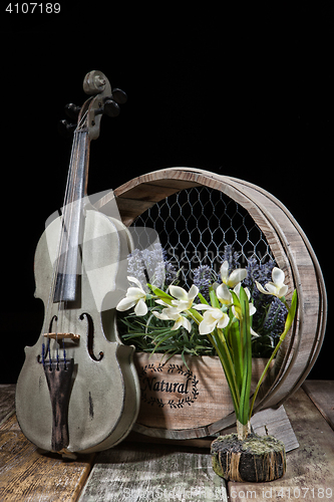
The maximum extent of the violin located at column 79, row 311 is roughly fifty-seven centimetres.
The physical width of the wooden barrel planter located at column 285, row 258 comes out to thirty-six centimetres.
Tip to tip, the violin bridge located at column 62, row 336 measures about five centimetres.
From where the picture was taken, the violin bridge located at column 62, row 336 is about one hundred fourteen centimetres away.
